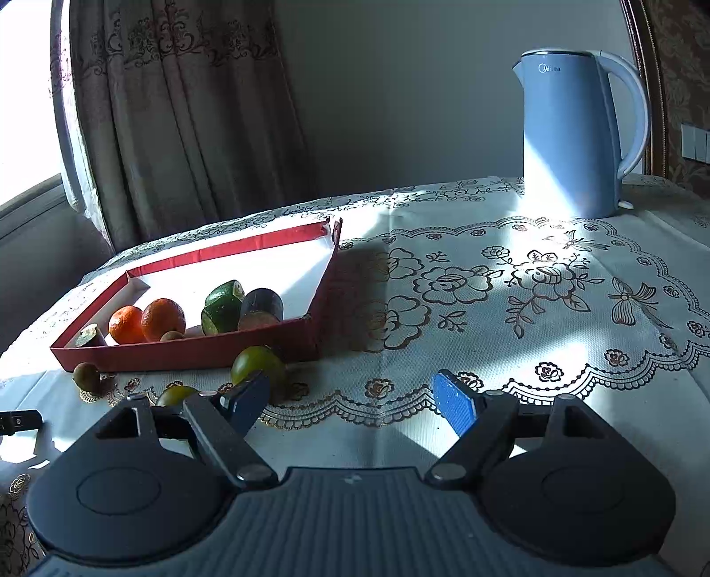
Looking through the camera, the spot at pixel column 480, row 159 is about 1036 mm away.
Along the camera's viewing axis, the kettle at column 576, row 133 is 315 mm out.
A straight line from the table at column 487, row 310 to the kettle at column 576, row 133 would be 298 mm long.
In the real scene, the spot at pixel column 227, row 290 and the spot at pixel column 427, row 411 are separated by 206 mm, point to point.
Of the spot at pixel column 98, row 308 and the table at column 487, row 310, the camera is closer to the table at column 487, row 310.
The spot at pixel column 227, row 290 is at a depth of 290 mm.
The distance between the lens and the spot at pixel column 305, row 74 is 1113 mm.
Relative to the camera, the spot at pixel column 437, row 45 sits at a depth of 888 mm.
